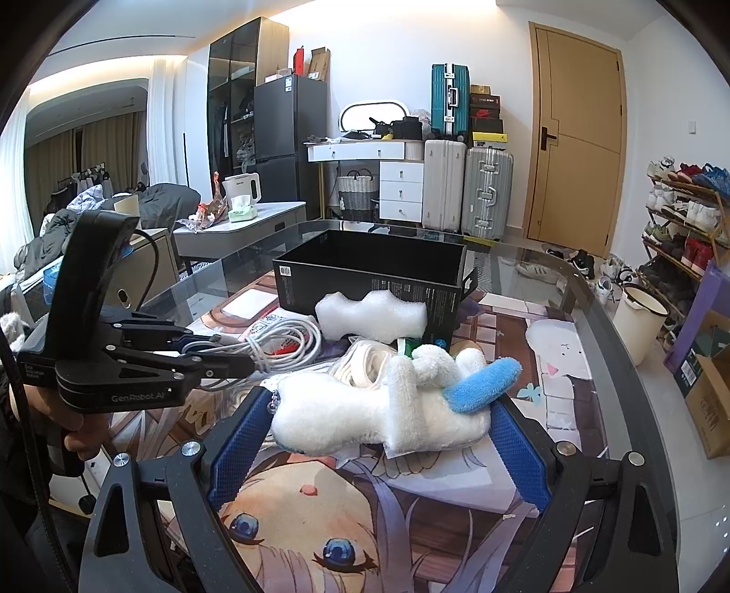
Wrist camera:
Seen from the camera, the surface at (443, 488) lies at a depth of 0.146 m.
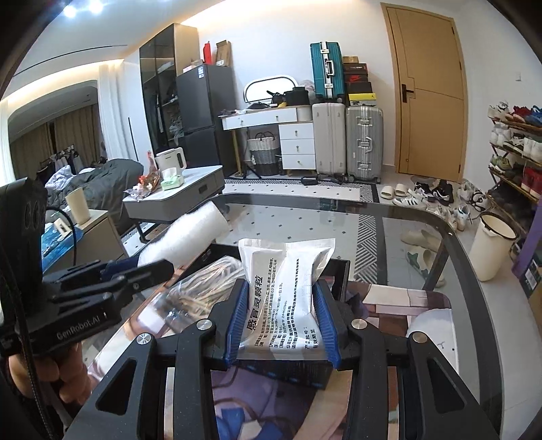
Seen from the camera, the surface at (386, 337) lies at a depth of 0.071 m.
